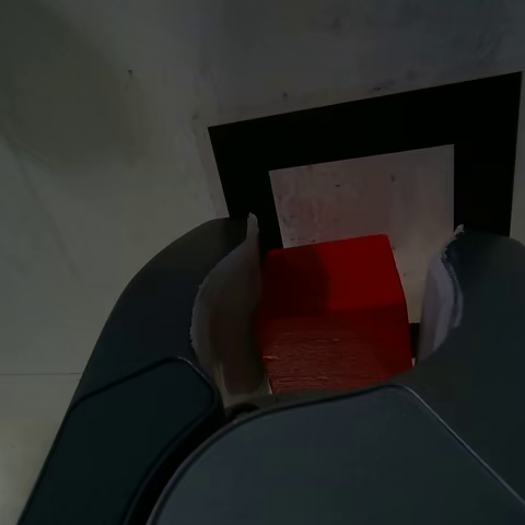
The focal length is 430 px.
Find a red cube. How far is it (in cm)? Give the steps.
Location: (334, 317)
Opposite edges: (257, 326), (404, 305)
Size in pixels = √((404 - 257)² + (326 - 305)²) = 148 px
Real size ≈ 3.9 cm
Distance from the camera = focal length · real size / size in pixels = 430 · 3.9 / 148 = 11.3 cm
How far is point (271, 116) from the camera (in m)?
0.142
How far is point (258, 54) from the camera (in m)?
0.133
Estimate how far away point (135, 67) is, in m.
0.142
